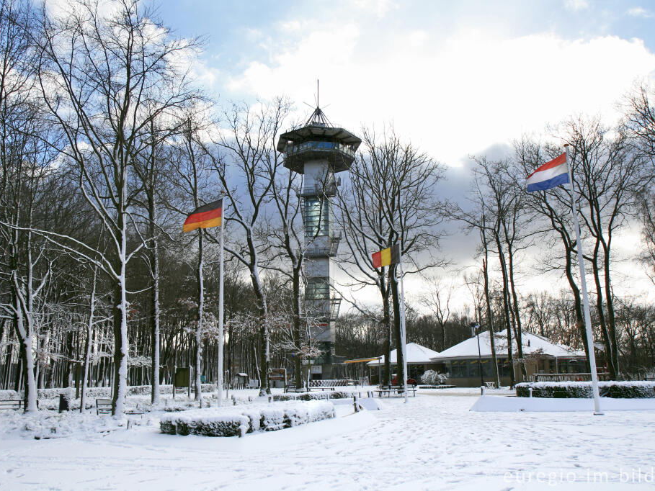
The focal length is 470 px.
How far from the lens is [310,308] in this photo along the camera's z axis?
3315 cm

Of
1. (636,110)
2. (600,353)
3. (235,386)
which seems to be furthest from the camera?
(235,386)

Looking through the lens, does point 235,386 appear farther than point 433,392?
Yes

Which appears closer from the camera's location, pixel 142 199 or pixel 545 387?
pixel 545 387

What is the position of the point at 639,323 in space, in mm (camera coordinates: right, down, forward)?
(32651, 8187, 49058)

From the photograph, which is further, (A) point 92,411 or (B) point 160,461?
(A) point 92,411

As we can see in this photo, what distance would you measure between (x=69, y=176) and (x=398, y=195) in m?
17.7

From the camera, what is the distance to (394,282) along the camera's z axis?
25.8 meters

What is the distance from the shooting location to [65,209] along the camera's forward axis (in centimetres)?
2530

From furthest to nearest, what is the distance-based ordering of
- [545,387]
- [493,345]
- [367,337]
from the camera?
[367,337], [493,345], [545,387]

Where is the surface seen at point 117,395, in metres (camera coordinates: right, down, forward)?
(-6.70, 4.78, 14.81)

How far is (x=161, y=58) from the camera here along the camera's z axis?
55.6 ft

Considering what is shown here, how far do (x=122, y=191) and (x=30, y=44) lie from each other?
5.66 m

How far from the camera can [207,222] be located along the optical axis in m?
16.6

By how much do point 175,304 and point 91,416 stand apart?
21.8 m

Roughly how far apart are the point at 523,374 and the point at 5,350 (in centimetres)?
3663

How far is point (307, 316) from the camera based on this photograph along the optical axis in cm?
2849

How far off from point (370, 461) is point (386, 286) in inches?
820

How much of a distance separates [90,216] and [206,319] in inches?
359

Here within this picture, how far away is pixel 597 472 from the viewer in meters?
6.43

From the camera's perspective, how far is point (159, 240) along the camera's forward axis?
21551mm

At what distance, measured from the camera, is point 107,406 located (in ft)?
77.4

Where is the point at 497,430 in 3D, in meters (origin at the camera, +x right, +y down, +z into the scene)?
(4.04, 4.39, 11.12)
